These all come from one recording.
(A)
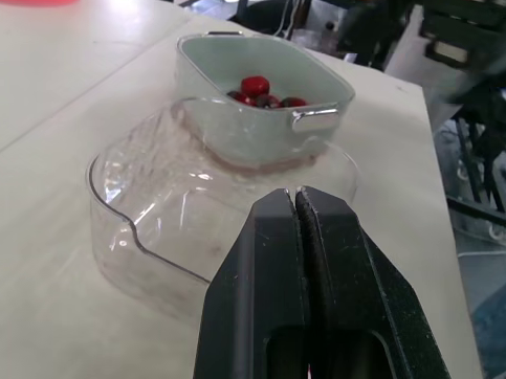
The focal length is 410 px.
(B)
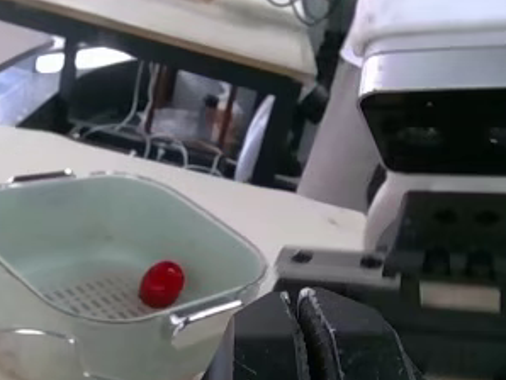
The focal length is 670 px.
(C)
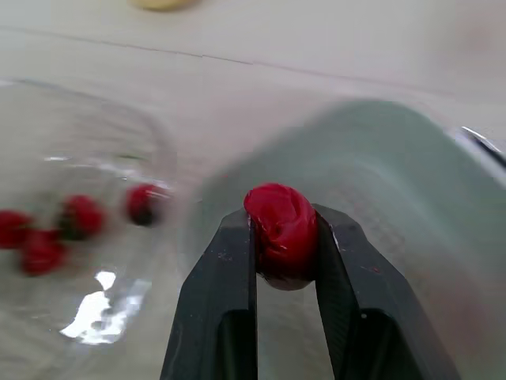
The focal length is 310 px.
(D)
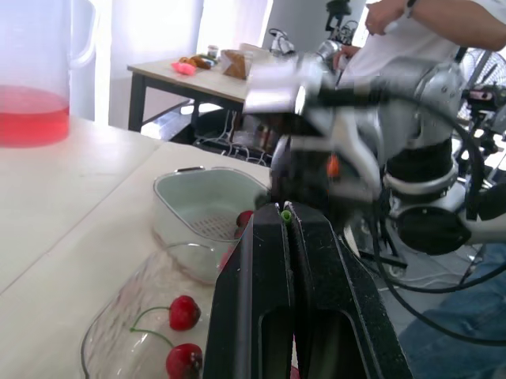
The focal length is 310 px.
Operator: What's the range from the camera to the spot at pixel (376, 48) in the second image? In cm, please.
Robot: Approx. 14.4 cm
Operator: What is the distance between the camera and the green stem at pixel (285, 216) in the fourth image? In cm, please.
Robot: Approx. 8.3 cm
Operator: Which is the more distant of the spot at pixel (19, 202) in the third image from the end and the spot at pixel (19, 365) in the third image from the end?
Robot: The spot at pixel (19, 202) in the third image from the end
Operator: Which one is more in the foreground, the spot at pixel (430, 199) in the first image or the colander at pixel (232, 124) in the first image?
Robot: The colander at pixel (232, 124) in the first image
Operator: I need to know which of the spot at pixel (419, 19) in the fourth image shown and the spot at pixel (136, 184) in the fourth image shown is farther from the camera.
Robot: The spot at pixel (419, 19) in the fourth image shown
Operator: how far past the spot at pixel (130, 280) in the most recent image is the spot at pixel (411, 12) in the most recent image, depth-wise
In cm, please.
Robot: Approx. 52.8 cm
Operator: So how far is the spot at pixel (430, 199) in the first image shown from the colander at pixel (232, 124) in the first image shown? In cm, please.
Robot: Approx. 22.3 cm
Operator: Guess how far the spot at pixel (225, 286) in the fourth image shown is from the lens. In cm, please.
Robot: Approx. 6.3 cm
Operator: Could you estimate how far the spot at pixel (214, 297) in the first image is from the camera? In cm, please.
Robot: Approx. 6.5 cm
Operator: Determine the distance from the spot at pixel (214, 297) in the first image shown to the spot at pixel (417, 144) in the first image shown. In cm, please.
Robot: Approx. 49.2 cm
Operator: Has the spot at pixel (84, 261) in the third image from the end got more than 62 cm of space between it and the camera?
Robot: No
